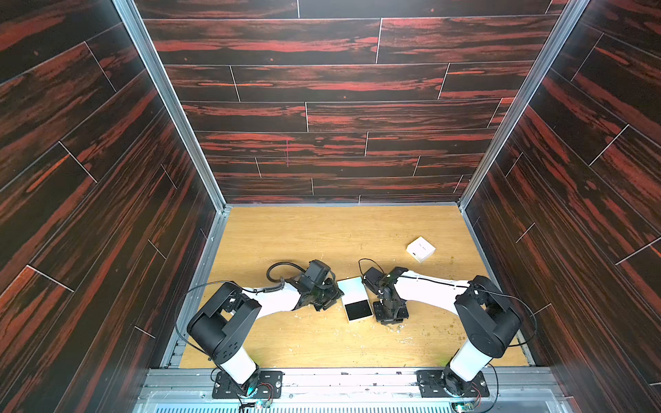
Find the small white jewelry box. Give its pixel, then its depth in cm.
(421, 249), 102.6 cm
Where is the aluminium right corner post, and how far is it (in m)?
(504, 131), 0.931 m
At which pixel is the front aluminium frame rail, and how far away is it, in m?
(543, 383), 0.768 m
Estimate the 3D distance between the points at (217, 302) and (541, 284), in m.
0.94
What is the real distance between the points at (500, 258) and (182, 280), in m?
1.24
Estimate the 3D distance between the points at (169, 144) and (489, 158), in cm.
121.8
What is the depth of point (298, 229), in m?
1.15
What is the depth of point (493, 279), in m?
1.03
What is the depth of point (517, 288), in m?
0.91
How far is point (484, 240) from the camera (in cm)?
109.2
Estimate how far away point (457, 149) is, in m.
1.02
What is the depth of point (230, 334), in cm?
45.3
